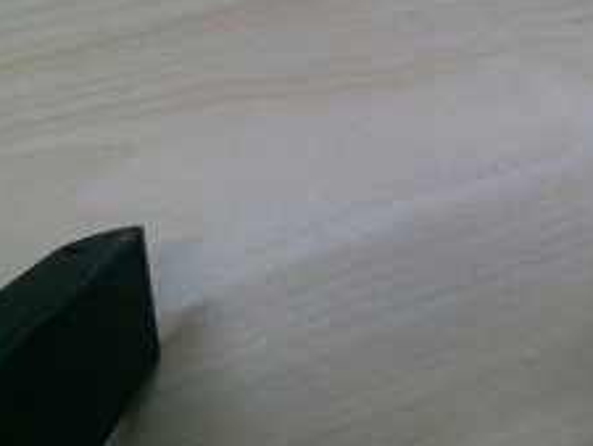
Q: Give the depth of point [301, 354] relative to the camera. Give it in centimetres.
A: It's about 10.4 cm away.
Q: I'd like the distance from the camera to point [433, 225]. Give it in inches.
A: Point [433, 225] sits about 4.3 in away.
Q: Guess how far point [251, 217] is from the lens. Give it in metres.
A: 0.116 m, roughly.
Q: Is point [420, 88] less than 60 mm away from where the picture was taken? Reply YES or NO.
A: NO
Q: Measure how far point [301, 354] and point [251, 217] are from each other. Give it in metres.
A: I'd say 0.029 m.
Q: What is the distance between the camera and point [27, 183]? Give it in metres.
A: 0.124 m from the camera.
